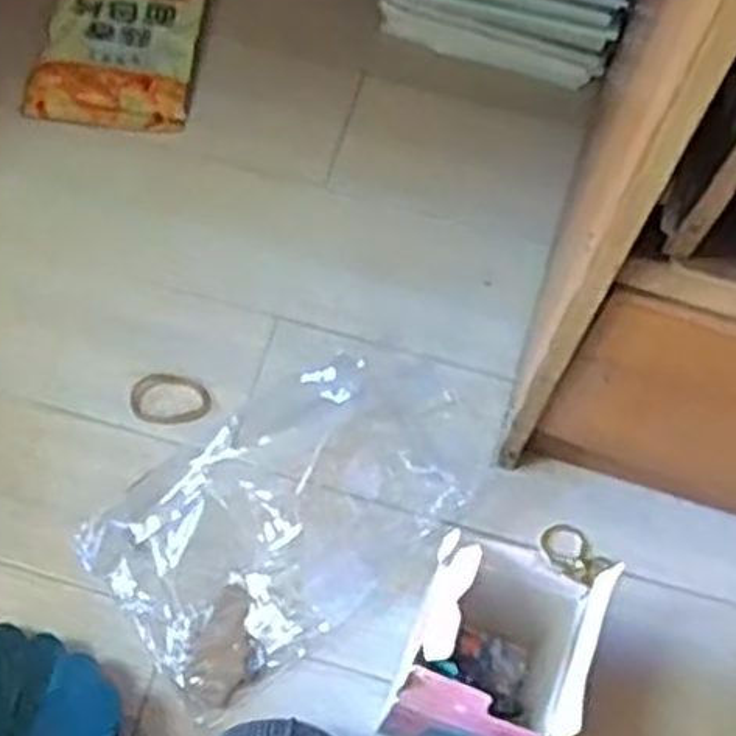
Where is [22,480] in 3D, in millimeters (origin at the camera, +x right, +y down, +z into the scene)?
(-266, 85, 800)

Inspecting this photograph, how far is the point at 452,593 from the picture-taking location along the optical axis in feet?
1.880

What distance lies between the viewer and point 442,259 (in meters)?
0.919

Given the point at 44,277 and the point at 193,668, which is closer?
the point at 193,668

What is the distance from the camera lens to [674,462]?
0.778 meters

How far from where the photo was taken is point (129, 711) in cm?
73.0

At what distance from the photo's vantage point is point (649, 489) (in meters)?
0.840

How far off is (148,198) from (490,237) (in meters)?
0.292

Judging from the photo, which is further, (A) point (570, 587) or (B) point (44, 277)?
(B) point (44, 277)

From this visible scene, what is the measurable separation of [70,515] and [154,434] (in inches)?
3.63

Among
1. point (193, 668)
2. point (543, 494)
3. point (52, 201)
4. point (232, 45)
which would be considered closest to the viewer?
point (193, 668)

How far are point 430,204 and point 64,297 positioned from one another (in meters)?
0.315

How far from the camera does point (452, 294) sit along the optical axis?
2.991ft

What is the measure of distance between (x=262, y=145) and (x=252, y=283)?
0.453ft

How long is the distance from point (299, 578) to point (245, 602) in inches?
1.74

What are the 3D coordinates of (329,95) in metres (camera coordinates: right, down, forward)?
(-0.037, -0.239, 0.985)

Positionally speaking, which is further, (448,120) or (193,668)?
(448,120)

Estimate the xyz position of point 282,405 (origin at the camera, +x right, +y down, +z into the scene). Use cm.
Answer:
(-6.5, 2.9, 80.5)

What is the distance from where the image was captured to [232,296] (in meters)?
0.891

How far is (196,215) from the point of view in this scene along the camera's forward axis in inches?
36.15

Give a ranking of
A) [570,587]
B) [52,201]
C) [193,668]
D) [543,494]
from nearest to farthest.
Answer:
[570,587], [193,668], [543,494], [52,201]

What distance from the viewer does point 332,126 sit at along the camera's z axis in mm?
964

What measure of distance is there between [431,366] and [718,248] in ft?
1.007
